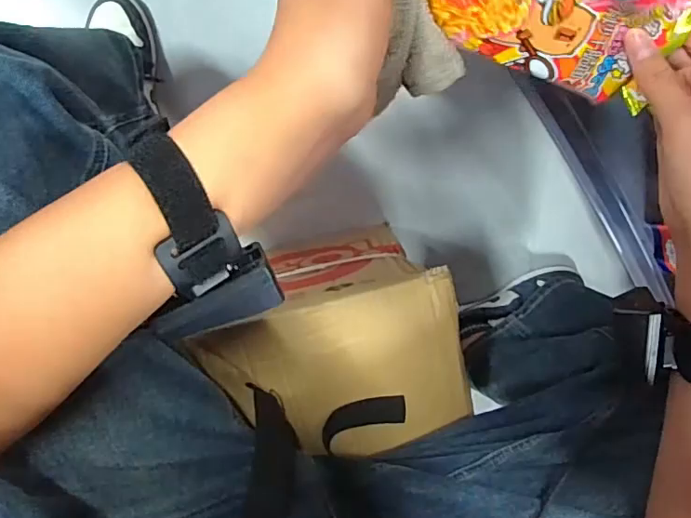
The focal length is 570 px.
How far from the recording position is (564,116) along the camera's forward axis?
2.149 feet

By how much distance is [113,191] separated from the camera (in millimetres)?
221

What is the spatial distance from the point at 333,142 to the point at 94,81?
0.30 m

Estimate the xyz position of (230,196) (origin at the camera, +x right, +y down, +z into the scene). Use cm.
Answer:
(-4.9, -2.6, 23.9)

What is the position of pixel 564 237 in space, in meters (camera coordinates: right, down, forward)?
(0.355, -0.030, 0.876)

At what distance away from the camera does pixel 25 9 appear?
0.66 meters

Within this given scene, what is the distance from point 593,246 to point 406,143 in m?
0.36

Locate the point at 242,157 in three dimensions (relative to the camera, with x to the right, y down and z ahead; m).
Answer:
(-0.043, -0.042, 0.232)

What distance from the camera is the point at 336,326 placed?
514mm

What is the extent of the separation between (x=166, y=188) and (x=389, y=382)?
1.170 ft

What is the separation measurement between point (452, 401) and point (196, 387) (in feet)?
0.88

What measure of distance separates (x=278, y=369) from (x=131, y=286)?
30.8cm

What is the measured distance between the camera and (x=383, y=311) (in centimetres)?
51.4

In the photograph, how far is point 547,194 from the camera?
0.86 m

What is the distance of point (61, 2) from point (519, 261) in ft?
2.56

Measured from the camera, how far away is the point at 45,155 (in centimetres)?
26.9

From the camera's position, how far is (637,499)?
0.37 metres

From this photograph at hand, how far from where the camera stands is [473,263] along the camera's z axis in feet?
2.74
